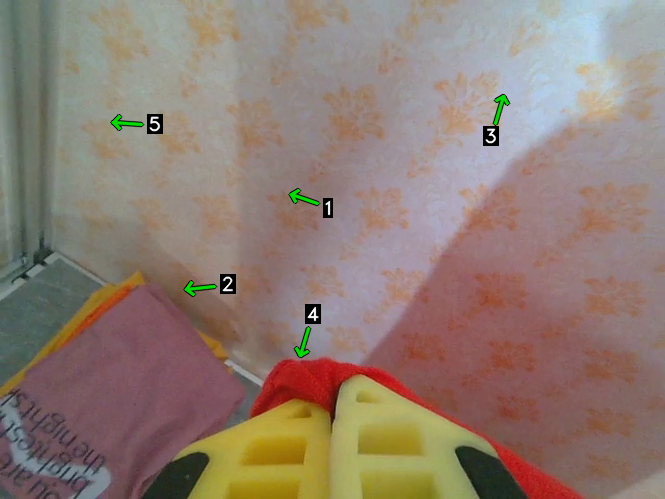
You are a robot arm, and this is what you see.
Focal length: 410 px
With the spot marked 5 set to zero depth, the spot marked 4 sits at 132 mm.
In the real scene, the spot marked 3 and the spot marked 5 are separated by 376 mm, point to point.
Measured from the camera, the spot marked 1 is 411 mm away.
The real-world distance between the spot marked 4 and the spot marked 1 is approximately 246 mm.
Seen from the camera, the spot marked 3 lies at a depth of 300 mm.
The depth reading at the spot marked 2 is 552 mm.
